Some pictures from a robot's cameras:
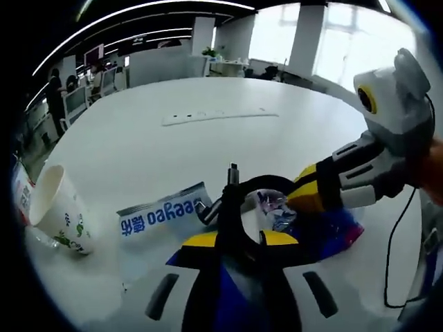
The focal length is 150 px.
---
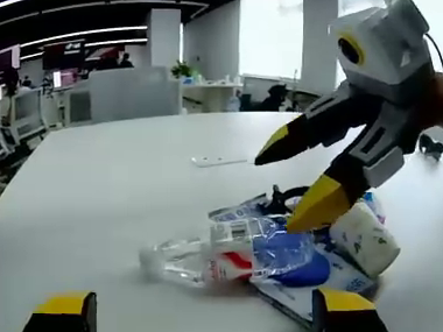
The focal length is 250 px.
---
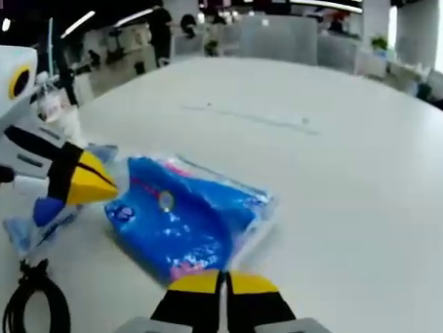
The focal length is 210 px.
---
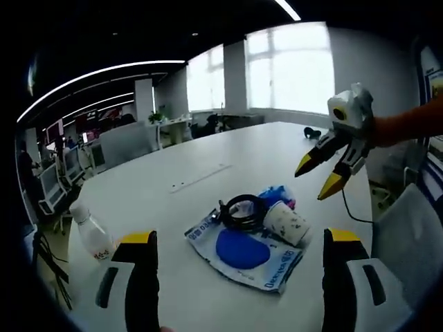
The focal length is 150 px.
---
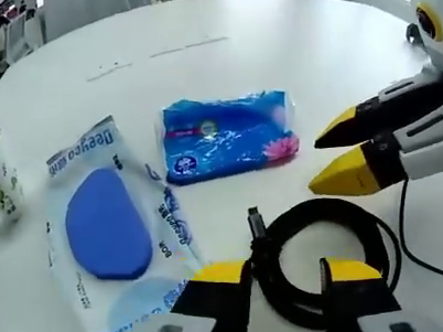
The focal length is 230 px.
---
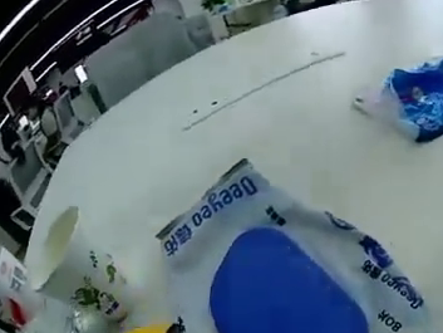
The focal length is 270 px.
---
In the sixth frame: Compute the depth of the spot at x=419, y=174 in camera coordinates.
Approximately 15.8 centimetres.
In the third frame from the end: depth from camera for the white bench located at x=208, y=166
62.6 centimetres, roughly.
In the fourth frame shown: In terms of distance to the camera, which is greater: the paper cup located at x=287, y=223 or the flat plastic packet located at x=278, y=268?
That's the paper cup.
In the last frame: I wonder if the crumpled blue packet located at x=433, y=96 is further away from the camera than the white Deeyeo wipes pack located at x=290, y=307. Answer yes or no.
Yes
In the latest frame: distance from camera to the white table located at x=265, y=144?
Estimated at 26.9 centimetres.
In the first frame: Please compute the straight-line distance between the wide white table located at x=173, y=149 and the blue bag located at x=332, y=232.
Straight line: 24.7 centimetres.
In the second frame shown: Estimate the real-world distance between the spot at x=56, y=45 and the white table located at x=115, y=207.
Roughly 331.6 centimetres.
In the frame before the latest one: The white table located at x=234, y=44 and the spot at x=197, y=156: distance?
Just about 30.2 centimetres.
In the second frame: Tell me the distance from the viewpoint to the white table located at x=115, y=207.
Roughly 36.0 centimetres from the viewpoint.
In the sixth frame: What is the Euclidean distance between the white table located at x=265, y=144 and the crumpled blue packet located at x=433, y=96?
About 18.4 centimetres apart.
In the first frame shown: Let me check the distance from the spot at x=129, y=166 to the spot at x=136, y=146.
Close to 5.3 centimetres.
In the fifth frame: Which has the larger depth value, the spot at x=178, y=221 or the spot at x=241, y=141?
The spot at x=241, y=141 is further away.
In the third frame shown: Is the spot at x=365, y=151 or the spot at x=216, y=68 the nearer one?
The spot at x=365, y=151 sits closer.
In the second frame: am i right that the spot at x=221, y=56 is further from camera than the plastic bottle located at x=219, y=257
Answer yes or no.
Yes
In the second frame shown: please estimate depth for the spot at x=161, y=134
About 76.3 centimetres from the camera.
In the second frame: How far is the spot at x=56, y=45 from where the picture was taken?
Looks like 243.4 centimetres.
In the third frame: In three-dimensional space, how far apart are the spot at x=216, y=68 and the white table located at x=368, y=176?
65.3 centimetres
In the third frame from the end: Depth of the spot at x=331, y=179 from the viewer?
About 17.9 centimetres from the camera.
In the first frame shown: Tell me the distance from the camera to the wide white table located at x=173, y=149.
Its depth is about 21.4 centimetres.
